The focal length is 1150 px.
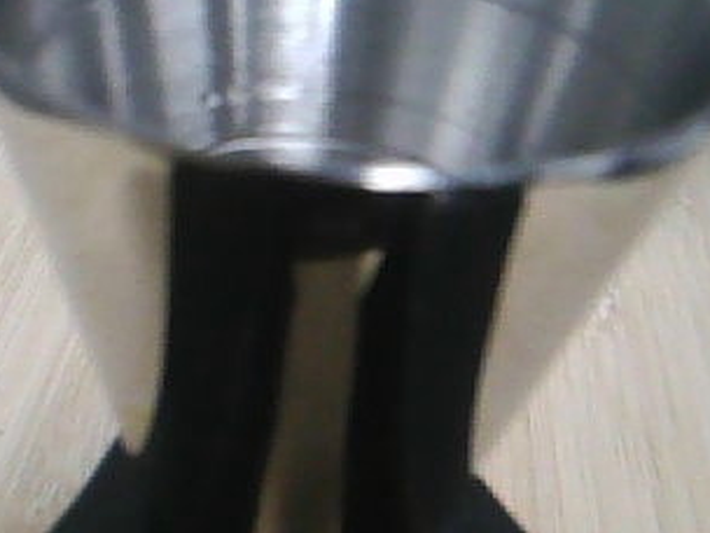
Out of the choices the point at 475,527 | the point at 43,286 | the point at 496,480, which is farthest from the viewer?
the point at 43,286

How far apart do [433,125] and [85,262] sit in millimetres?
41

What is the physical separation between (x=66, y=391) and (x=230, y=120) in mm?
118

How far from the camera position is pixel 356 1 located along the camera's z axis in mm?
92

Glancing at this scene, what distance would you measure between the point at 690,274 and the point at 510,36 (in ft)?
0.529

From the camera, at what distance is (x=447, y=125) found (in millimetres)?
94

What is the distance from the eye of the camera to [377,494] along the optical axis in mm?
67

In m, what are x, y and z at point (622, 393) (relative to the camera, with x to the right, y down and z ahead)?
(0.047, 0.022, 0.211)

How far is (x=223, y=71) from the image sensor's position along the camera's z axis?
91 millimetres

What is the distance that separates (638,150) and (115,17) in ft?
0.132

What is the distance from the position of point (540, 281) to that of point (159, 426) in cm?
2.3

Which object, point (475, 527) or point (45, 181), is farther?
point (475, 527)

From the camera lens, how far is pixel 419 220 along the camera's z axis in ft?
0.164

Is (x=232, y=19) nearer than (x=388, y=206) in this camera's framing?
No

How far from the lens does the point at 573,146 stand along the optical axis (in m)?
0.087

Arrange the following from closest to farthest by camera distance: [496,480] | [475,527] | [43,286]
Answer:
[475,527], [496,480], [43,286]

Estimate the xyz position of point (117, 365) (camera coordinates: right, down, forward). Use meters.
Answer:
(-0.014, 0.006, 0.066)

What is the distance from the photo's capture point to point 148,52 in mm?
86

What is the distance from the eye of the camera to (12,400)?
0.196m

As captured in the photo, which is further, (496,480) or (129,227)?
(496,480)

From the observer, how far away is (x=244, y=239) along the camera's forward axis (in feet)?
0.168

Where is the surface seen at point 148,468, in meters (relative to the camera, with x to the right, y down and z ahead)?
(-0.013, 0.012, 0.072)
